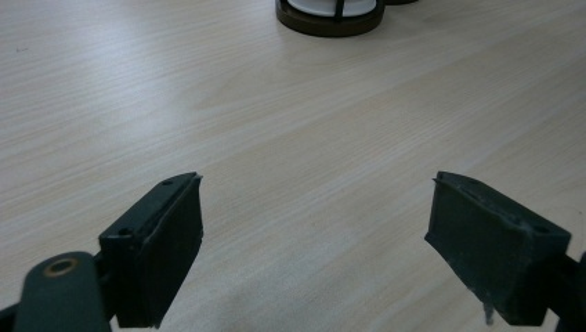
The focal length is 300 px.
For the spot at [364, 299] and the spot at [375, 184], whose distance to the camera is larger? The spot at [375, 184]
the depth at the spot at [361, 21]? 26.9 centimetres
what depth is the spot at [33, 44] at 25.7 centimetres
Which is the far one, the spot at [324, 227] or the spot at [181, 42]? The spot at [181, 42]
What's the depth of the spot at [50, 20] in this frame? 28.9 centimetres
